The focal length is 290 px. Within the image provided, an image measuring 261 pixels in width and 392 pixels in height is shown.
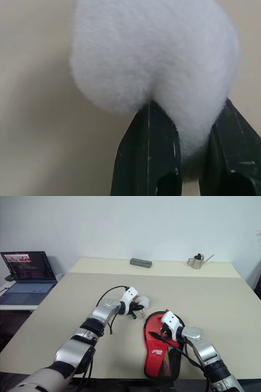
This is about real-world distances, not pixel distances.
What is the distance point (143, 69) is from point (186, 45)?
0.040 feet

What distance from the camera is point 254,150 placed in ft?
0.211

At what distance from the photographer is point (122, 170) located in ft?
0.214

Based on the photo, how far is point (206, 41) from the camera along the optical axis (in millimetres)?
70

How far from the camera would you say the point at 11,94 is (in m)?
0.118

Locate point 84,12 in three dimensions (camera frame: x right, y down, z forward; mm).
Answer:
(-12, -23, 77)

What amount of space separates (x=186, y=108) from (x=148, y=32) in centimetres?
2.0

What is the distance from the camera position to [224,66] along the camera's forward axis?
0.072 m

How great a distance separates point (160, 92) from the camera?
0.072m

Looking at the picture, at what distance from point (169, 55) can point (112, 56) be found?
1.4cm

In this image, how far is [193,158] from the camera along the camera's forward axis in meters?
0.072

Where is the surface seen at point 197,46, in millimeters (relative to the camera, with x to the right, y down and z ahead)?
(16, -12, 69)

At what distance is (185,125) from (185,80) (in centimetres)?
1.1

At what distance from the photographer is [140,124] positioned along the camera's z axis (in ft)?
0.231

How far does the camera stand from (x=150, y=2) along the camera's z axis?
7.1 cm

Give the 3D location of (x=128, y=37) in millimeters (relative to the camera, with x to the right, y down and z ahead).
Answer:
(0, -15, 71)
